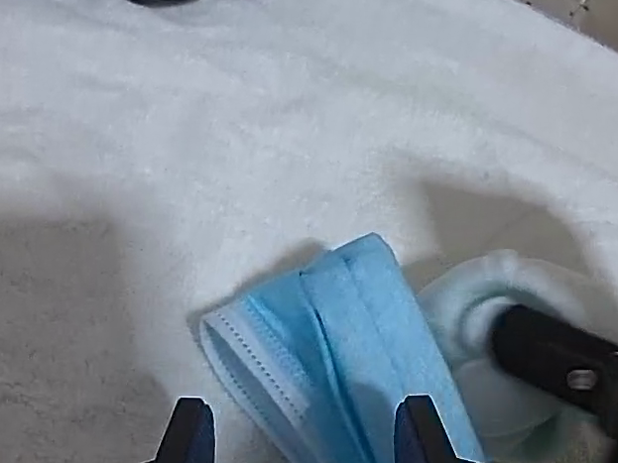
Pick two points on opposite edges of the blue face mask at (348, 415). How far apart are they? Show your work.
Physical span ≈ 4.5 cm
Endpoints: (281, 451), (446, 364)
Apparent span = √((446 − 281)² + (451 − 364)²) = 187 px
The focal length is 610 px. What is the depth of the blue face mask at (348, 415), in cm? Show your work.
Distance = focal length × physical span ÷ apparent span = 610 × 4.5 ÷ 187 = 14.7 cm
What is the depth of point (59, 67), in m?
0.217
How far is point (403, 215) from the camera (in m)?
0.225
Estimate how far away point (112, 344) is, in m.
0.156
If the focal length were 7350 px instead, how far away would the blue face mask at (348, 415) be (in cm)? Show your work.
Distance = focal length × physical span ÷ apparent span = 7350 × 4.5 ÷ 187 = 176.9 cm
